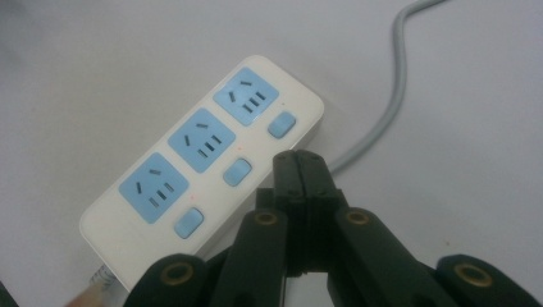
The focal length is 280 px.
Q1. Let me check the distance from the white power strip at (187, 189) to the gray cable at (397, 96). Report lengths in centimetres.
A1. around 16.6 centimeters

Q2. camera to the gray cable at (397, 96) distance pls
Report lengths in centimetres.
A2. around 21.0 centimeters

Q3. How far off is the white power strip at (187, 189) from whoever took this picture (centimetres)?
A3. around 17.2 centimeters

